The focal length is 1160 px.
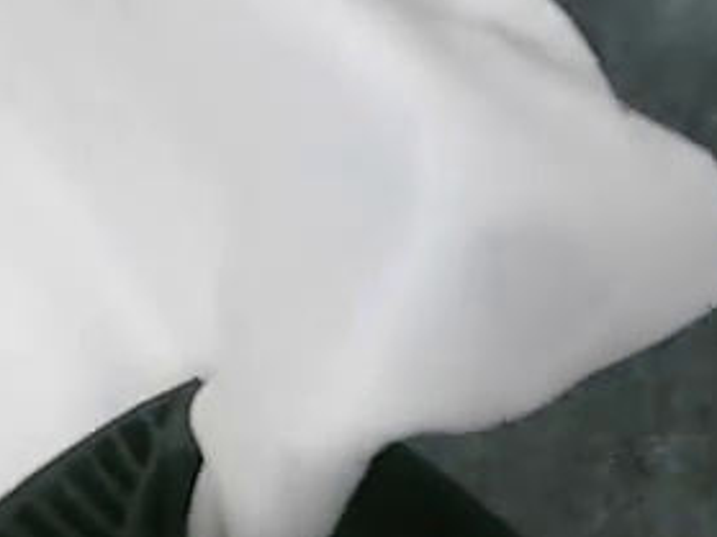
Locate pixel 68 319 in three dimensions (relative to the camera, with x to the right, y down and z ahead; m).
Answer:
(-0.036, 0.006, 0.145)

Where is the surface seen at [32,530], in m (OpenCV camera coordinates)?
(-0.029, 0.023, 0.103)

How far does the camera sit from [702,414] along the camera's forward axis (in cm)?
18.1

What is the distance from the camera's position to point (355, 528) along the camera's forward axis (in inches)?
4.32

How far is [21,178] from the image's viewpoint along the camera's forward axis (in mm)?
141

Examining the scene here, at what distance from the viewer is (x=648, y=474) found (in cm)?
18.2

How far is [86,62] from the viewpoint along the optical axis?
0.135 m

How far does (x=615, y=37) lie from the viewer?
0.161 meters

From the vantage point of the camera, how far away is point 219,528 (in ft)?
0.402

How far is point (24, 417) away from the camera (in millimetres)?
148

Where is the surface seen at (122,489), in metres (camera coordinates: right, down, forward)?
(-0.023, 0.021, 0.112)

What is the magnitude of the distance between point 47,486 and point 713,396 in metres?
0.110

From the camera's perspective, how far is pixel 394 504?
0.113 meters
